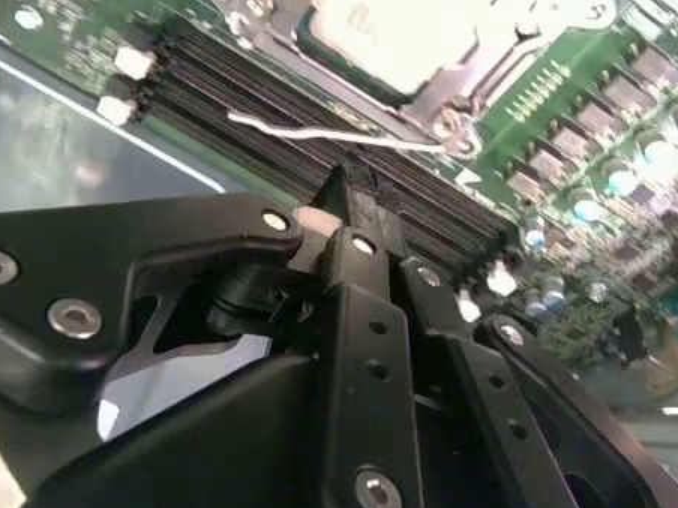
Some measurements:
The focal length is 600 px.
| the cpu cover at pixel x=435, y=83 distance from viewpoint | 0.180m |
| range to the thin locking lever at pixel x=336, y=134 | 0.203m |
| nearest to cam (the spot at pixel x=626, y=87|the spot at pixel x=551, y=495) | the spot at pixel x=551, y=495 |
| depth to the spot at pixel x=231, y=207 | 0.105m |
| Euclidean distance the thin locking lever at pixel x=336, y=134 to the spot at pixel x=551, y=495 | 0.148m |
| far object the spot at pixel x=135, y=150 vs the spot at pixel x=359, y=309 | the spot at pixel x=135, y=150 |
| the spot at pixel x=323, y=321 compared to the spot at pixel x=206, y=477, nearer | the spot at pixel x=206, y=477 |
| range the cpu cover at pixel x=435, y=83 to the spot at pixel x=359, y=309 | 0.109m |
